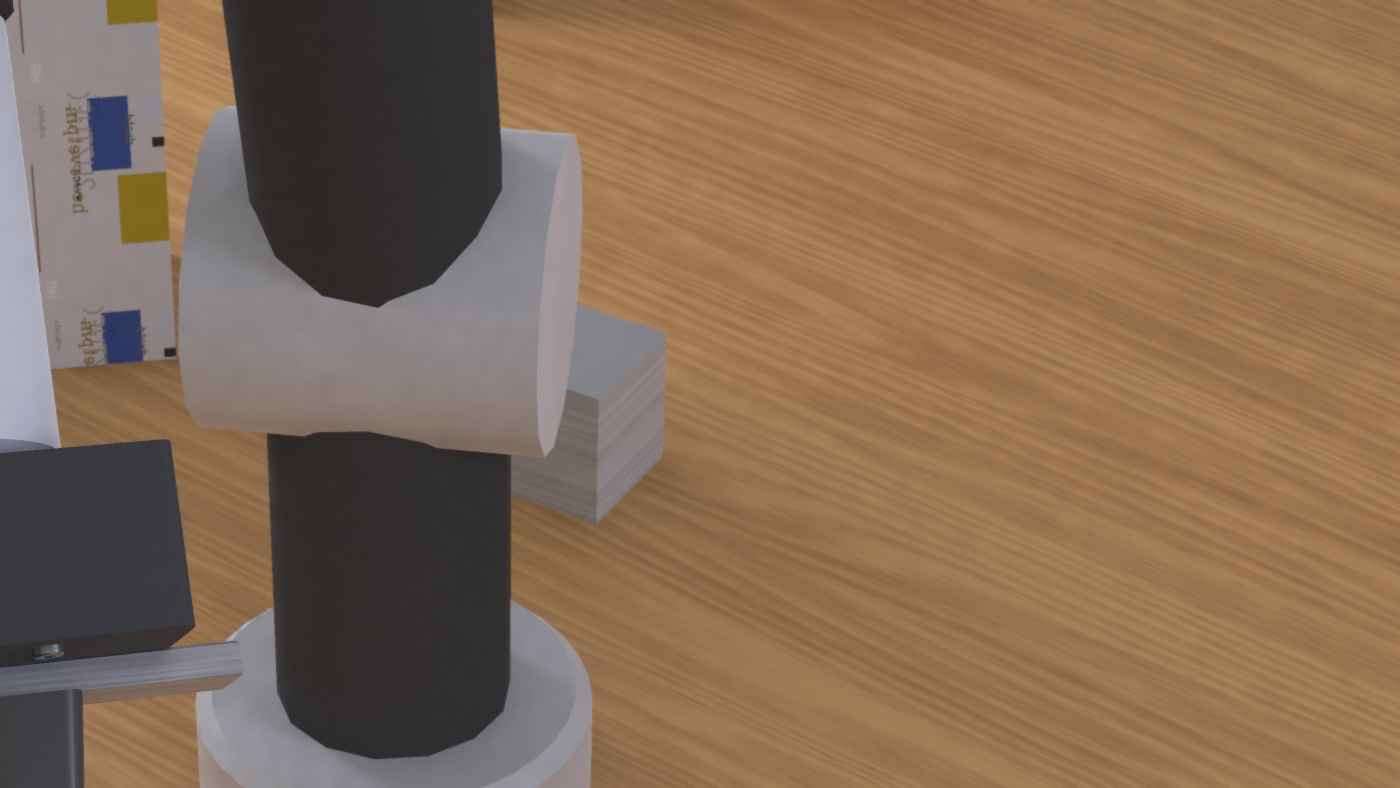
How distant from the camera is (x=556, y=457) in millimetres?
1087

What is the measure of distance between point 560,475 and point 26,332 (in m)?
0.460

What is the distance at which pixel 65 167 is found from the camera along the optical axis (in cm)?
111.0

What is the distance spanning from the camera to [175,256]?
119.9cm

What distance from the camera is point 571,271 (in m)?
0.924

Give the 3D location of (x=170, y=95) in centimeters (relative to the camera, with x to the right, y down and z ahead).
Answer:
(-17.0, -9.6, 127.9)

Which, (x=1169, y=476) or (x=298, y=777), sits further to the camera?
(x=1169, y=476)

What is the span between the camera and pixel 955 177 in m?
1.251

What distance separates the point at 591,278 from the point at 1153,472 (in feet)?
0.611

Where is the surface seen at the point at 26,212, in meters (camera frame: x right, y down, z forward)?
(-0.110, -0.030, 0.647)

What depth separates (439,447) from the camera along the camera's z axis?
2.965ft

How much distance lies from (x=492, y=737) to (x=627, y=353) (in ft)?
0.531

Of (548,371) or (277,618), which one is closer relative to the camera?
(548,371)

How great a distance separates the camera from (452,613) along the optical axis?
36.75 inches

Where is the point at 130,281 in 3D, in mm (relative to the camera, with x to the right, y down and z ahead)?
(-163, -32, 1135)

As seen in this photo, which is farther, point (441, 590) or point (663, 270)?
point (663, 270)

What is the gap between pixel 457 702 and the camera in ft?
3.114

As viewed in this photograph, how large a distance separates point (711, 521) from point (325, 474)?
0.207 m

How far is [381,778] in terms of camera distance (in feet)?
3.102

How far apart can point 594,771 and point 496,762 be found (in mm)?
58

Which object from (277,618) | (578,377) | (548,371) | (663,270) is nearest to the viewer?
(548,371)

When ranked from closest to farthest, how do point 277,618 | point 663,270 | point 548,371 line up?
1. point 548,371
2. point 277,618
3. point 663,270

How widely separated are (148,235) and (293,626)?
21.8cm
